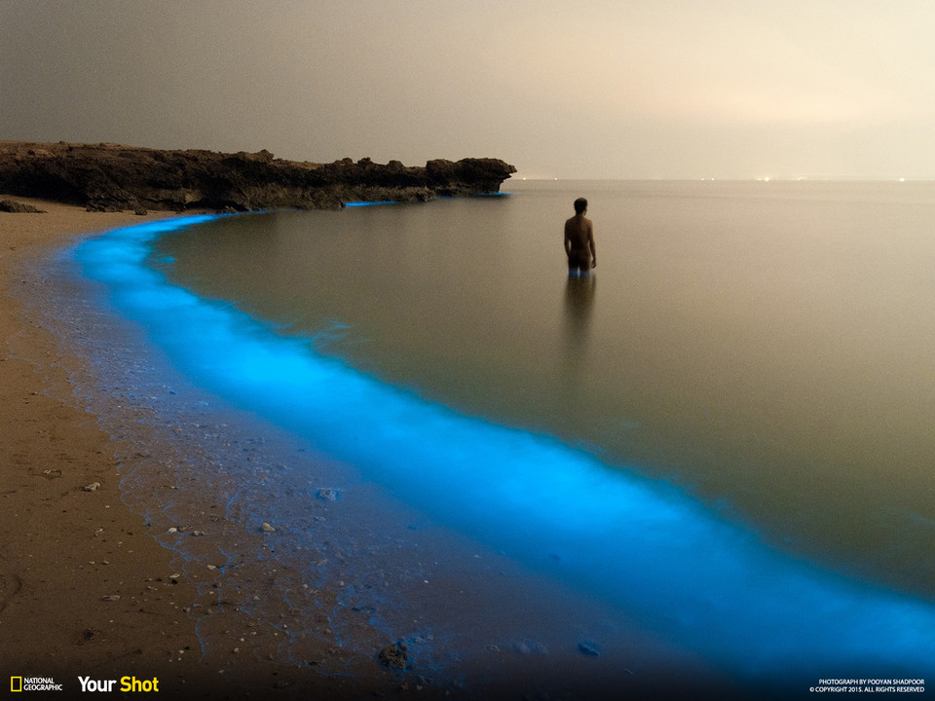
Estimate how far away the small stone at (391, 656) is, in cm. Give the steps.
Edge pixels: (377, 656), (408, 656)
Physical size: about 11.9 cm
Apparent size = 408 - 377 = 31 px
Focal length: about 680 px
Distance from the camera = focal length * physical size / apparent size = 680 * 11.9 / 31 = 261.0 cm
